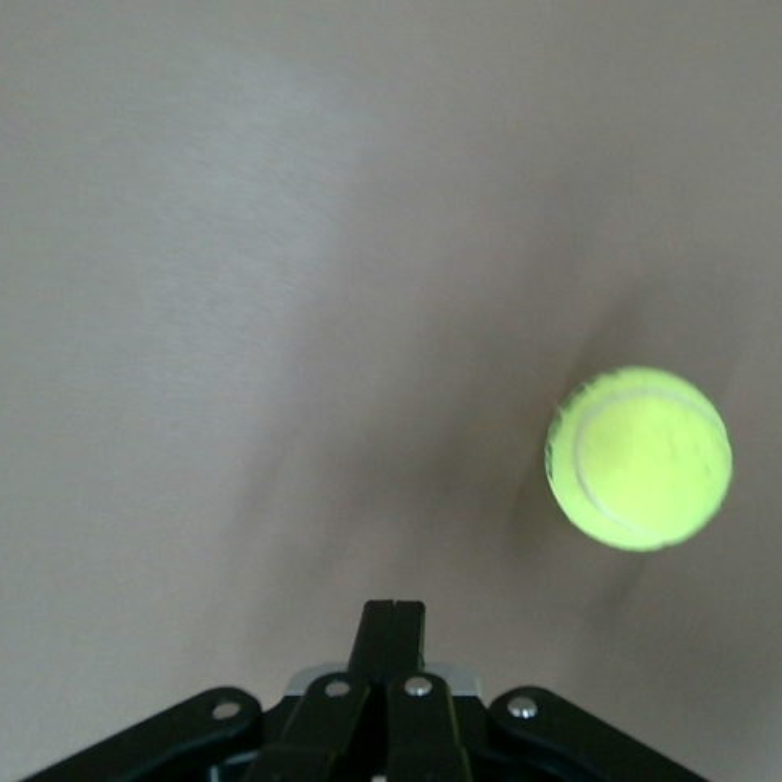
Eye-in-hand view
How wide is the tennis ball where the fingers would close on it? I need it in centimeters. about 6.2 cm
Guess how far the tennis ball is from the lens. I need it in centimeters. about 20.7 cm
